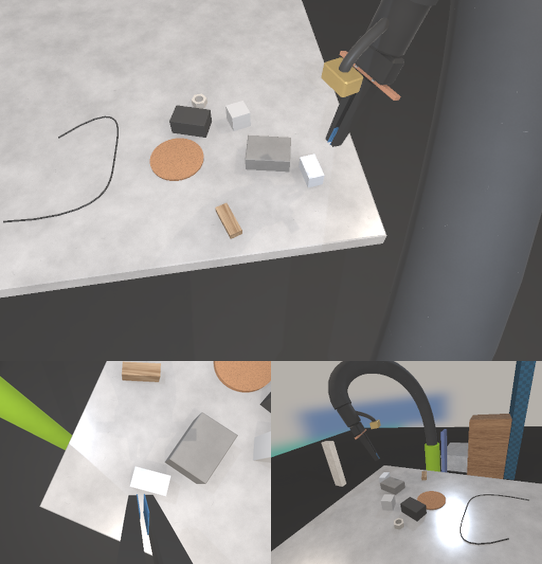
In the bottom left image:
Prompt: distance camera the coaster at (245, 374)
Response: The distance from the camera to the coaster at (245, 374) is 220 mm.

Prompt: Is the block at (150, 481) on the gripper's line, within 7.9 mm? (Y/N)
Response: N

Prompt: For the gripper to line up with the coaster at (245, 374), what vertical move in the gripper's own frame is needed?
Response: Viewed through the wrist-mounted camera, the coaster at (245, 374) is displaced vertically from the gripper's boresight by 136 mm up.

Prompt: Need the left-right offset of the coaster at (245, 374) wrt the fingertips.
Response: The left-right offset of the coaster at (245, 374) with respect to the end effector is 165 mm to the right.

